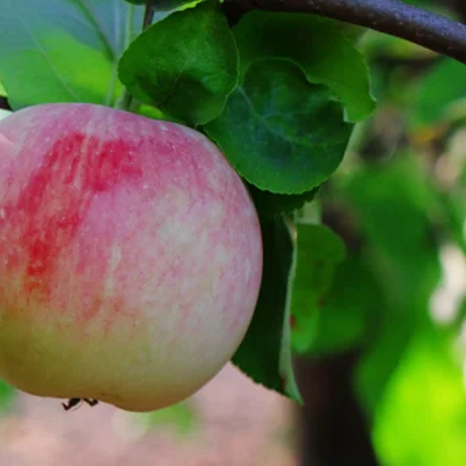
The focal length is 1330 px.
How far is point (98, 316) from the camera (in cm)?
28.4
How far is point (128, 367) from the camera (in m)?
0.290
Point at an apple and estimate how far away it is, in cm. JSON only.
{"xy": [99, 255], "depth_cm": 28.4}
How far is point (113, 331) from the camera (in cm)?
28.5
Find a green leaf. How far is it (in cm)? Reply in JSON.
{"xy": [271, 317], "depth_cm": 32.8}
